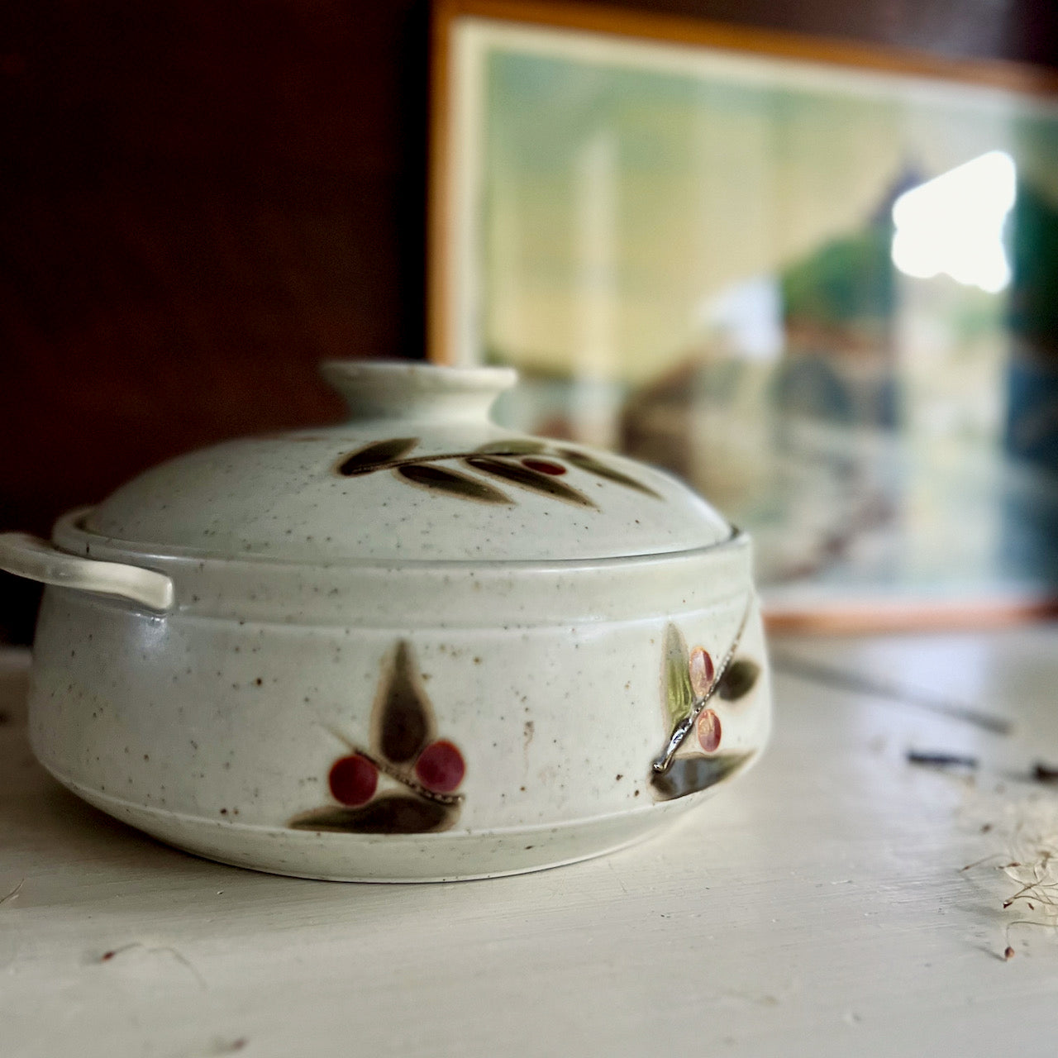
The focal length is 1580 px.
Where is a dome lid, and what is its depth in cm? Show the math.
Location: (405, 488)
Endpoints: (93, 509), (728, 525)
Size in pixels = √((728 − 93)² + (525 − 509)²) = 635 px
Physical size ≈ 17.8 cm
Depth = focal length × physical size / size in pixels = 1580 × 17.8 / 635 = 44.3 cm
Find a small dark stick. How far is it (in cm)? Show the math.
Location: (941, 759)
Endpoints: (907, 755), (977, 763)
Size in pixels = √((977 − 907)² + (763 − 755)²) = 70 px
Physical size ≈ 2.5 cm
Depth = focal length × physical size / size in pixels = 1580 × 2.5 / 70 = 56.4 cm
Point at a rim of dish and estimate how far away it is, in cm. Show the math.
Location: (364, 564)
Endpoints: (52, 537), (745, 543)
Size in pixels = √((745 − 52)² + (543 − 537)²) = 693 px
Physical size ≈ 18.4 cm
Depth = focal length × physical size / size in pixels = 1580 × 18.4 / 693 = 42.0 cm
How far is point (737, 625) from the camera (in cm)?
46.1
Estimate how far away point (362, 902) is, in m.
0.43
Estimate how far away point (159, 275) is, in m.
0.70
